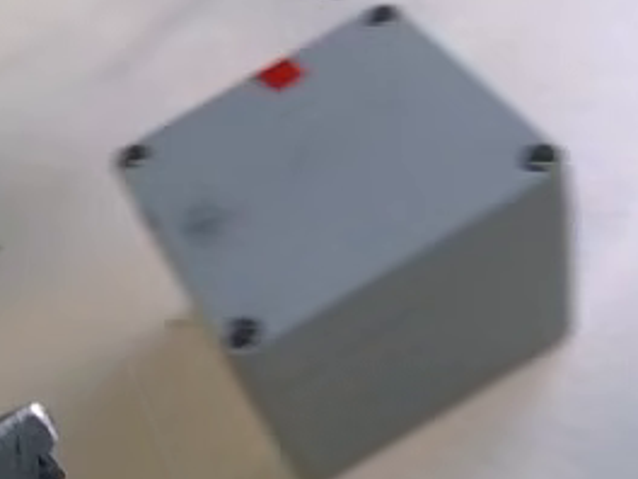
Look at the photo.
1. How far should the jaws open to grab the grey box at pixel (358, 216) (cm)?
7.9 centimetres.
